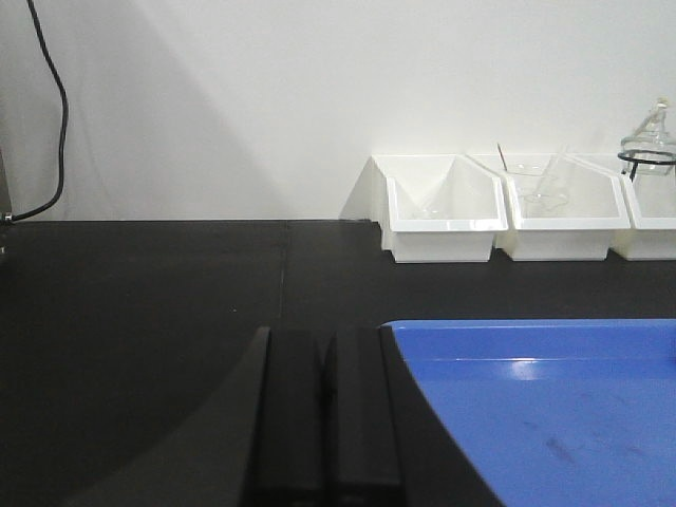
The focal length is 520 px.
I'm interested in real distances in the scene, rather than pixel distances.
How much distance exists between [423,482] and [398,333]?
1.289 ft

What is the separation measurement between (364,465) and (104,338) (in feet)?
1.63

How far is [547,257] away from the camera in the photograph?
717 mm

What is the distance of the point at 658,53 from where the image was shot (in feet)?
2.78

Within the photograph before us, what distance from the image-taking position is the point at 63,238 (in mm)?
774

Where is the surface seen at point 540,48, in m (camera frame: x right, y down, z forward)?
(0.337, -0.288, 0.826)

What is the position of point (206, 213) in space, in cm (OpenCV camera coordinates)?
(-19.7, -2.8, 86.1)

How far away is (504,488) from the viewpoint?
13.30 inches

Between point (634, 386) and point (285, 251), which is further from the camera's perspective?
point (285, 251)

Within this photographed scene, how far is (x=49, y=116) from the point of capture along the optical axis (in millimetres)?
793

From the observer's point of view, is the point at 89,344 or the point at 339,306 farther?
the point at 339,306

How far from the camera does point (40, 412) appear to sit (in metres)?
0.41

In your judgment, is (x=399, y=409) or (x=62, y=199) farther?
(x=62, y=199)

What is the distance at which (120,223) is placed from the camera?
0.84 m

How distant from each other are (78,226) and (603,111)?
870 mm

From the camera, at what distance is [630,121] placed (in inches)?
34.80

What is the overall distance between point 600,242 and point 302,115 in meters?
0.47
